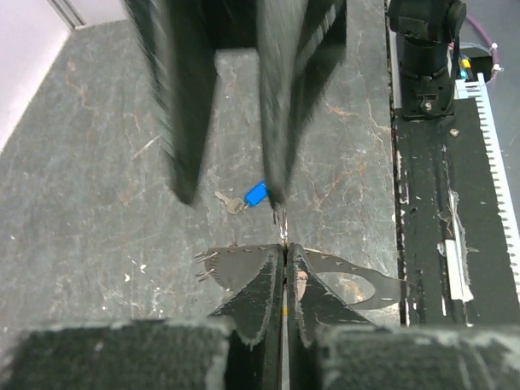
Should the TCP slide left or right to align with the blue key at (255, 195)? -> My answer: left.
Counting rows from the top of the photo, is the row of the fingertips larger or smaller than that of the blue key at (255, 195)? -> The row number is larger for the fingertips.
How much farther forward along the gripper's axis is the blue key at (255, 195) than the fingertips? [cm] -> 25.4 cm forward.
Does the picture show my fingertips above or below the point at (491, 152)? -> In the picture, the fingertips are below the point at (491, 152).
